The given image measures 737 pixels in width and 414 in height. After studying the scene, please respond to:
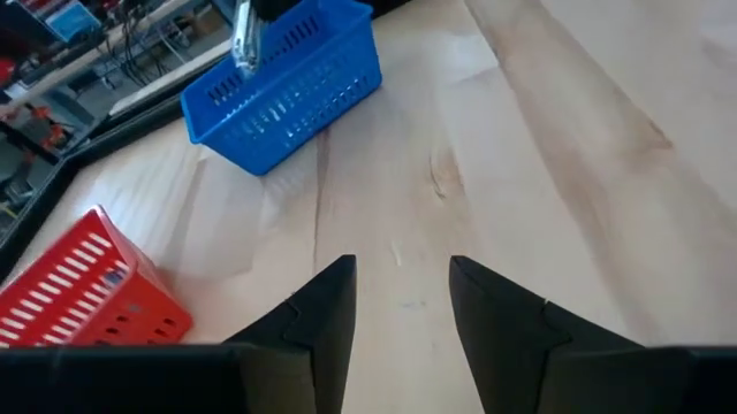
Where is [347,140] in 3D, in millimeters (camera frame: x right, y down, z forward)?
(-18, -51, 271)

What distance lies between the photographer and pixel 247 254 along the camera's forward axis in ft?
0.796

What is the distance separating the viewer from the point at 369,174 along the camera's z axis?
0.238 metres

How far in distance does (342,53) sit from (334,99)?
33 mm

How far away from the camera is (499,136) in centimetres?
21.0

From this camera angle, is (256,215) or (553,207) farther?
(256,215)

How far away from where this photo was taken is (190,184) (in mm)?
336

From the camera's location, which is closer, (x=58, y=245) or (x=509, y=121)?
(x=509, y=121)

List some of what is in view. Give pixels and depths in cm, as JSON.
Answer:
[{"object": "toiletry", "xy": [243, 45], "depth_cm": 24.5}]

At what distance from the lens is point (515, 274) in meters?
0.159

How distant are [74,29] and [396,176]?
2186 mm

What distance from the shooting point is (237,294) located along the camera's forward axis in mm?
224

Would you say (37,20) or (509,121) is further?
(37,20)

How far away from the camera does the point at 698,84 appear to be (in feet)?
0.575

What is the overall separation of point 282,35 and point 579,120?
25.3 centimetres

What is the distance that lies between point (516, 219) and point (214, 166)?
27.0 cm

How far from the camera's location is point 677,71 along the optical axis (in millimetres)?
184

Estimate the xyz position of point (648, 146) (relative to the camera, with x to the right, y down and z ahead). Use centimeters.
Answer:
(12.6, -2.9, 16.7)
